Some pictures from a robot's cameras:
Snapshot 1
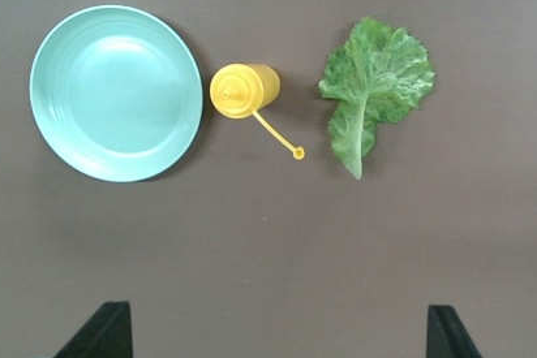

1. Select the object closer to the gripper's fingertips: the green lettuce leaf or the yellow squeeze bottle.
The yellow squeeze bottle.
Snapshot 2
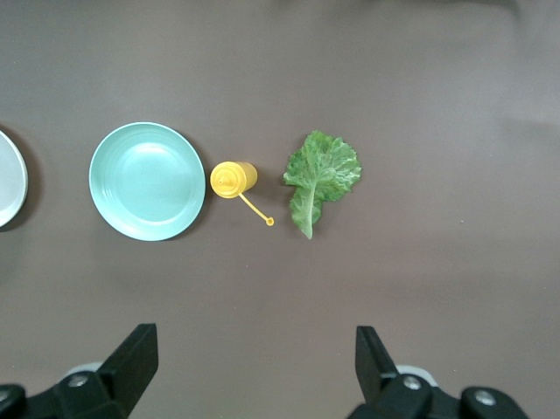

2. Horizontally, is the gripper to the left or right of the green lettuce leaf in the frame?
Left.
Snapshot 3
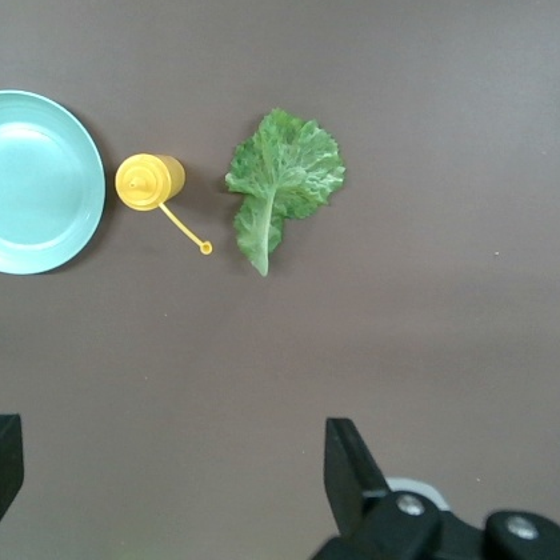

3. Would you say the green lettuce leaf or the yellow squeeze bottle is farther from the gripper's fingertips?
The green lettuce leaf.
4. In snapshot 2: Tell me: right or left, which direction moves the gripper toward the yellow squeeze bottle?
Left.
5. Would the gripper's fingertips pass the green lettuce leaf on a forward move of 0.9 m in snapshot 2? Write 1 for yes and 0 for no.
1
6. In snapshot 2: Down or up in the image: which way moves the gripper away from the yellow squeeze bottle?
Down.
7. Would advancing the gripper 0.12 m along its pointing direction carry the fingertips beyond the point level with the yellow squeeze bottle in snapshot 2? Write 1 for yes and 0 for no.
0
